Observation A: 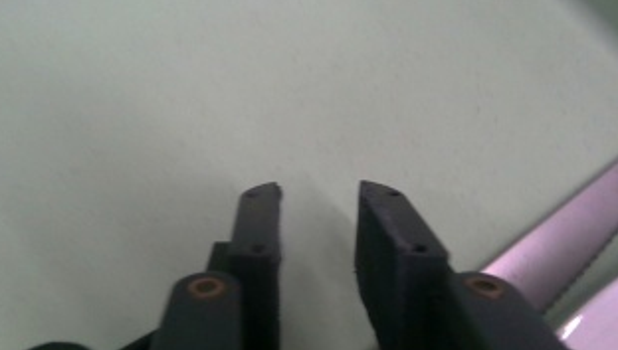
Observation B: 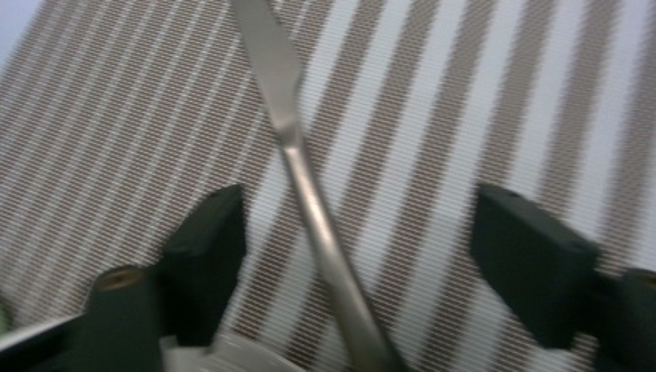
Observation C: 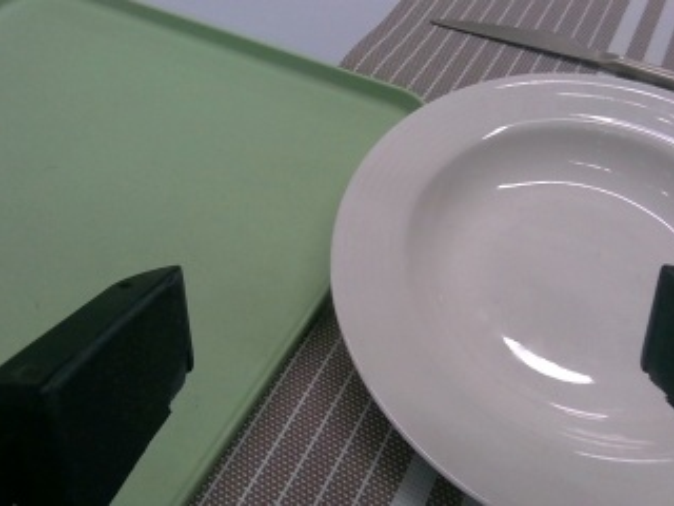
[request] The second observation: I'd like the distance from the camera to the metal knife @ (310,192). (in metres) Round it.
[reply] 0.13 m
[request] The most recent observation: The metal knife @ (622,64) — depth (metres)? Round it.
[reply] 0.27 m
